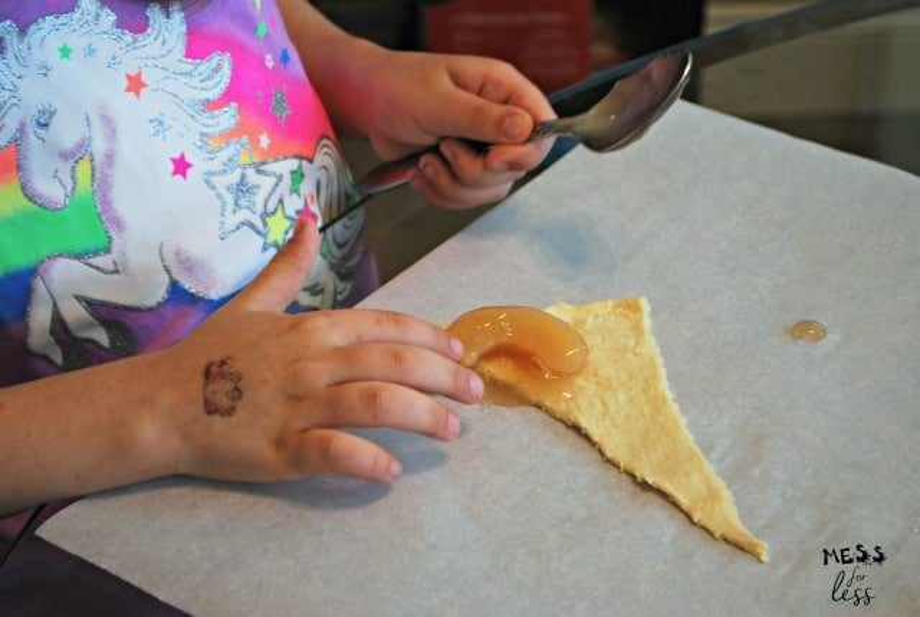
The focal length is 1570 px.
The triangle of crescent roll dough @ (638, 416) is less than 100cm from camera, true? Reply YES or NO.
YES
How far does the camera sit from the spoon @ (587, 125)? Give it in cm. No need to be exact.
Looks like 70cm.
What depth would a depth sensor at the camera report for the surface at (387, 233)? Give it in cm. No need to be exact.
About 76cm from the camera.
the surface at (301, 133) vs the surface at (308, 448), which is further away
The surface at (301, 133), by depth.
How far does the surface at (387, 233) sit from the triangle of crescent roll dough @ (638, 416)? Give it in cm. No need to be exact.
Around 19cm, point to point.
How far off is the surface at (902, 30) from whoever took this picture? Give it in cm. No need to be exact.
83cm, roughly.
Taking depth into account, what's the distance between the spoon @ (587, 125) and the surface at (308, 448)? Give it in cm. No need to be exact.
Looks like 21cm.
